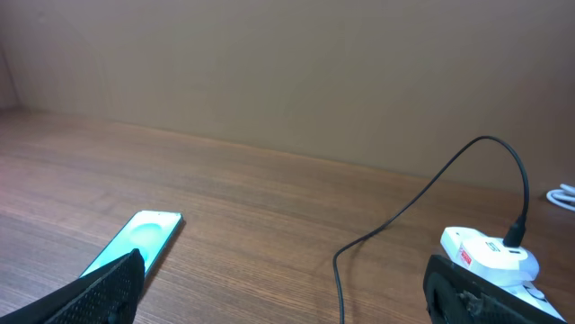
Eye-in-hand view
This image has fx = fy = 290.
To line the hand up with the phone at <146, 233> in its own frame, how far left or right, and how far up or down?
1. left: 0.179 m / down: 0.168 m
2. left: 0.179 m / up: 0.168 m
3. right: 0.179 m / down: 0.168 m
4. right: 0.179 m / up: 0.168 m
1
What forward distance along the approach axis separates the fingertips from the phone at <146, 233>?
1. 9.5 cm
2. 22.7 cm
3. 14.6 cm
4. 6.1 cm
2
